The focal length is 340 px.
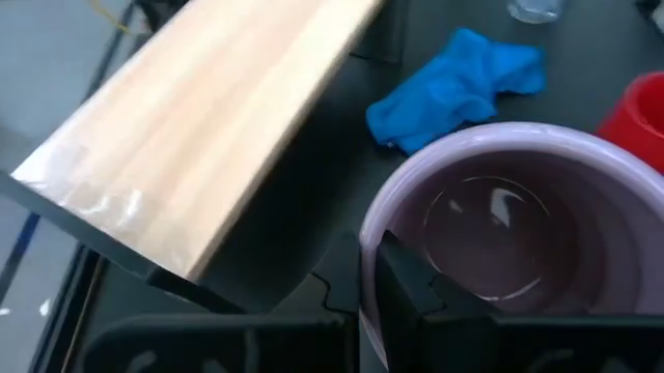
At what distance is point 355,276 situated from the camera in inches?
2.88

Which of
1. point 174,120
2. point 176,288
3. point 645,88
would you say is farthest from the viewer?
point 645,88

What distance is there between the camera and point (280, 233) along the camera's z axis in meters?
0.387

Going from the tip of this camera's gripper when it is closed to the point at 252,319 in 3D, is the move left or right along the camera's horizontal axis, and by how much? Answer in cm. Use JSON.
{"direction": "left", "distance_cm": 1.9}

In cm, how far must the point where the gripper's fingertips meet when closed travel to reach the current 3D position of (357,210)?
28.0

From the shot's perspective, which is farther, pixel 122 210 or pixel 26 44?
pixel 26 44

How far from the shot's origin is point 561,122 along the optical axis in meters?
0.407

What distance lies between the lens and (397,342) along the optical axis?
7.3 centimetres

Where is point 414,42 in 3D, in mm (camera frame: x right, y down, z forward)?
(122, -224, 510)

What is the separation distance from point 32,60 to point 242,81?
8.541 feet

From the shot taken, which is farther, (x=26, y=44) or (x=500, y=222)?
(x=26, y=44)

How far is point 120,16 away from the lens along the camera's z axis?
87.04 inches

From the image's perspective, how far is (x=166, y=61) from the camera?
32.6 cm

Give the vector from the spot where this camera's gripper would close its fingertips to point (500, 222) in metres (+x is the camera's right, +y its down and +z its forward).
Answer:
(0.058, -0.006, 0.028)

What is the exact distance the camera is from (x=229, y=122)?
10.97 inches

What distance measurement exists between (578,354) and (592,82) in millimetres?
525

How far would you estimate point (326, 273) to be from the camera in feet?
0.241

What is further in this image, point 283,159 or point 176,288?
point 283,159

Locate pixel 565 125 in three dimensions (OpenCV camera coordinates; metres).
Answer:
(0.281, -0.078, 0.404)

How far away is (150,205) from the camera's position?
24.7cm

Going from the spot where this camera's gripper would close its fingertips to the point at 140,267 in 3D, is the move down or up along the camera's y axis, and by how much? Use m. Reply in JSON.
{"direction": "down", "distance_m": 0.026}

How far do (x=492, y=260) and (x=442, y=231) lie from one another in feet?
0.078

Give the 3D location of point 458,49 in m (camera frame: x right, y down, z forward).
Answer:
(0.173, -0.197, 0.467)

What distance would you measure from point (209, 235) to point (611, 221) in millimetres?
216

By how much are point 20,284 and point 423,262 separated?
181.8 centimetres

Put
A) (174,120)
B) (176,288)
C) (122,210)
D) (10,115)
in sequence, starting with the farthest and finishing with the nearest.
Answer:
(10,115) > (174,120) > (122,210) > (176,288)
